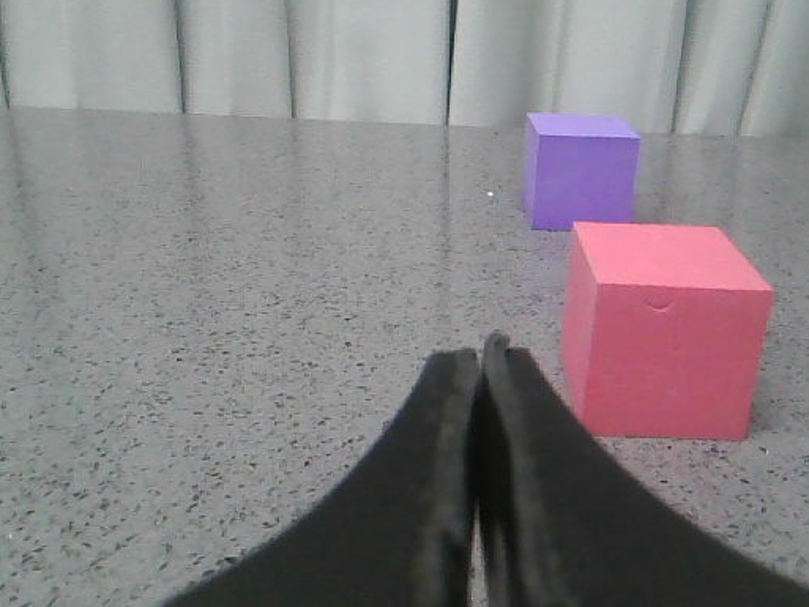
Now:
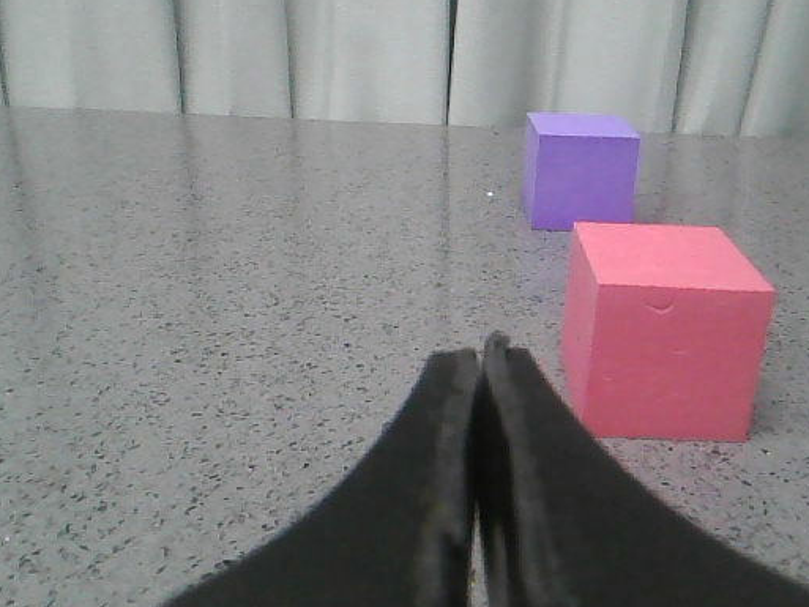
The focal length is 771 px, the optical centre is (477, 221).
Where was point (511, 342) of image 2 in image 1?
[511, 342]
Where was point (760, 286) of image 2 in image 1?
[759, 285]
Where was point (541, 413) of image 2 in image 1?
on the gripper
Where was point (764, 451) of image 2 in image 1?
[762, 450]
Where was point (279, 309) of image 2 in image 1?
[280, 308]
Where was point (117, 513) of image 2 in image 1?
[119, 510]
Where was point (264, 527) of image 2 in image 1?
[265, 524]
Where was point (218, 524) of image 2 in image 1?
[220, 521]
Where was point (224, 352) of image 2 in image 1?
[225, 351]
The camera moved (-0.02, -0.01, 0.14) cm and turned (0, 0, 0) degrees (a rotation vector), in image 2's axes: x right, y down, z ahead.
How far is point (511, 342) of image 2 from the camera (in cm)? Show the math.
Same point in image 1: (511, 342)
Lens distortion: small
With the camera's turn undone = (511, 342) rotated by (0, 0, 0) degrees = (511, 342)
Shift in x = 511 - 511 = 0 px, too small to triangulate
Estimated depth ≈ 33.7 cm
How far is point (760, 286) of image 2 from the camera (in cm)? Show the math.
Same point in image 1: (759, 285)
Lens distortion: small
With the camera's turn undone = (759, 285) rotated by (0, 0, 0) degrees = (759, 285)
Shift in x = 759 - 760 = -1 px, too small to triangulate
Estimated depth ≈ 26.0 cm
